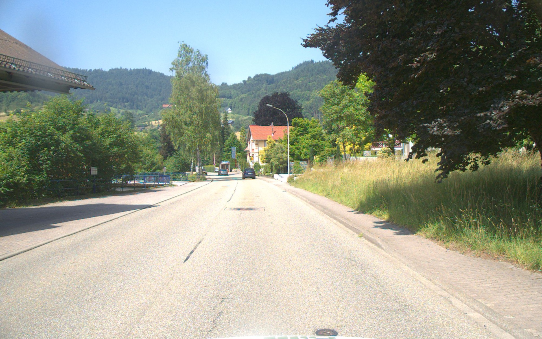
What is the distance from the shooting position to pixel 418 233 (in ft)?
31.7

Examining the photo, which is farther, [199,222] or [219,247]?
[199,222]

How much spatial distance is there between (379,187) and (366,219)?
1.67 metres

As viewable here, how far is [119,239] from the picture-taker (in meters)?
10.3

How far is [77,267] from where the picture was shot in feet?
24.0

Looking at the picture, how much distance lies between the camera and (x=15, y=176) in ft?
78.3

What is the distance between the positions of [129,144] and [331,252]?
1143 inches

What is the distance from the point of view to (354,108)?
40.5m

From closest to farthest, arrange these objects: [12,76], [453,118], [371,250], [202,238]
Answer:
[453,118]
[371,250]
[202,238]
[12,76]

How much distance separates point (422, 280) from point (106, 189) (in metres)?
32.1

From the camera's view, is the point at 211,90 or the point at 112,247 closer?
the point at 112,247

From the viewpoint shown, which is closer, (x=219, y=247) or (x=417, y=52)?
(x=417, y=52)

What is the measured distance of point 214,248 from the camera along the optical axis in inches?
346

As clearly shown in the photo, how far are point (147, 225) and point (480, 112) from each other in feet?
30.2

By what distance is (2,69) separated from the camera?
13.1m

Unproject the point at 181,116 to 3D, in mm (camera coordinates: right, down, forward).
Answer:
(-12320, -6294, 59745)

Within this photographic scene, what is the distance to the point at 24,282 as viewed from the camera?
21.5 feet

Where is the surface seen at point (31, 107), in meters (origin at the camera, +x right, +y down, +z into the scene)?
(-15.10, -3.52, 28.22)

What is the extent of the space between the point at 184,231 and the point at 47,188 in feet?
64.3

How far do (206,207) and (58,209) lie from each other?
29.1 feet

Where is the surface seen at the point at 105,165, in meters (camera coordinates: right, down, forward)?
(-12.49, -0.08, 33.43)

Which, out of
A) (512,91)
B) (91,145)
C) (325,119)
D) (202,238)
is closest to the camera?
(512,91)

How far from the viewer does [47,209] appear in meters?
22.2
